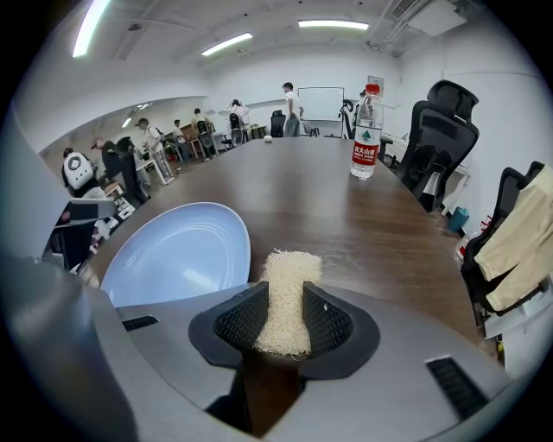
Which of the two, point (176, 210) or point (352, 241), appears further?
point (176, 210)

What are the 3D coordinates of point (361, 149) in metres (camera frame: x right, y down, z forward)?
(0.187, -0.166, 0.260)

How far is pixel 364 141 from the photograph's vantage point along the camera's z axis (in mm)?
245

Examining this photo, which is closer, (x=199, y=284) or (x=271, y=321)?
(x=271, y=321)

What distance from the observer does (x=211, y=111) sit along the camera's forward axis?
3.194 metres

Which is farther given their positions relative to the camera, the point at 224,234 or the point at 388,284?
the point at 224,234

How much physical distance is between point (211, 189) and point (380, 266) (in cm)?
39.4

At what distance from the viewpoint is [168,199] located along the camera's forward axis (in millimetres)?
319

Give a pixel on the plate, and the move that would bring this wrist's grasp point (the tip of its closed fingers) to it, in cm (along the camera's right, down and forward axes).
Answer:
(178, 251), offset (-15.2, -0.4, 5.9)

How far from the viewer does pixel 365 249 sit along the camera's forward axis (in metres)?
0.150

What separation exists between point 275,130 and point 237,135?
3.311ft

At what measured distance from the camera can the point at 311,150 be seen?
52.4 centimetres

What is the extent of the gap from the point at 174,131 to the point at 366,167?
17.634 ft

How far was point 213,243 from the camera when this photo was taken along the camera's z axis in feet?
0.561

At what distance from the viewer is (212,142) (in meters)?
3.386

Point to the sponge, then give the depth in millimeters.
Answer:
(289, 293), 104 millimeters

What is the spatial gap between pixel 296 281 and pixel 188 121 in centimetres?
554.4

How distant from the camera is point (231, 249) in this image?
158 mm

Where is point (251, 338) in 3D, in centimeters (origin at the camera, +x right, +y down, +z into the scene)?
(-2.3, 8.5, 7.3)
